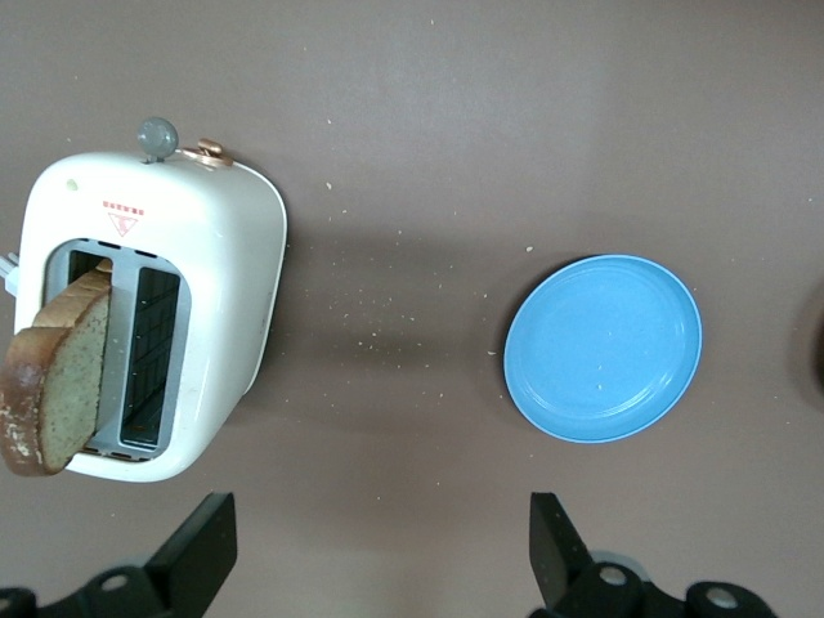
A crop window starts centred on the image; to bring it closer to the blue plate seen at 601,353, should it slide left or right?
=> right
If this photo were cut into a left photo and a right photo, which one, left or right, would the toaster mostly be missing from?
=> right
